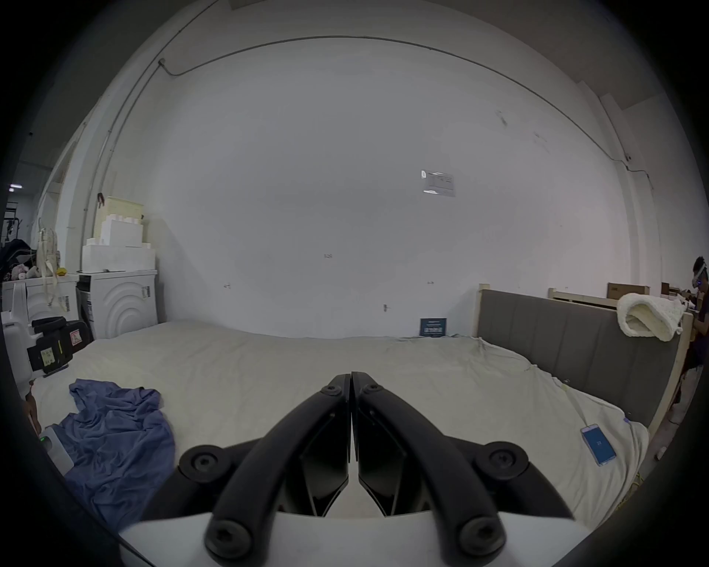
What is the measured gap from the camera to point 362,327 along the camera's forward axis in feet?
3.940

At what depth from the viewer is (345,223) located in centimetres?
116.4

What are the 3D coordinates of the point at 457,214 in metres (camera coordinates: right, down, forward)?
(0.650, -0.441, 1.187)

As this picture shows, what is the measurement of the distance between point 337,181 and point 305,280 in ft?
2.006

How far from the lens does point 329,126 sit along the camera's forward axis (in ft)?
3.646

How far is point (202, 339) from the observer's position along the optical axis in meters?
0.868

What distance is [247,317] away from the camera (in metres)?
1.172

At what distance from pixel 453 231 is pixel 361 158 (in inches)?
28.52

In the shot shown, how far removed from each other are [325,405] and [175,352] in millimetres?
978

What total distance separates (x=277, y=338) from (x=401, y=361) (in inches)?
26.57

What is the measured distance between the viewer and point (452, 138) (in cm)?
115.0

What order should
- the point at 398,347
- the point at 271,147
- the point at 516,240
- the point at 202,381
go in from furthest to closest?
1. the point at 516,240
2. the point at 271,147
3. the point at 398,347
4. the point at 202,381

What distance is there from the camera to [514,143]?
3.800 feet

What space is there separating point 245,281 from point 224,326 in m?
0.329

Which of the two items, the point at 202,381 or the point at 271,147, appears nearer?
the point at 202,381

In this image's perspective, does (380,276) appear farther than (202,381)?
Yes

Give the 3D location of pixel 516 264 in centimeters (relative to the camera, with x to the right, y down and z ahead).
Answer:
(116.3, -14.4, 122.0)

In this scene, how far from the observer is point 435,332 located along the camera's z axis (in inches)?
48.09

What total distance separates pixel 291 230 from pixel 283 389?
868 mm

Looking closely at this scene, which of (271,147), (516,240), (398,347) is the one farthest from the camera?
(516,240)

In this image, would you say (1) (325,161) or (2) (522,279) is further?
(2) (522,279)

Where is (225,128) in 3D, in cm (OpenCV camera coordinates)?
(-95.5, -115.0, 106.9)

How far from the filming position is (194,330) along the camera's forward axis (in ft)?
3.190
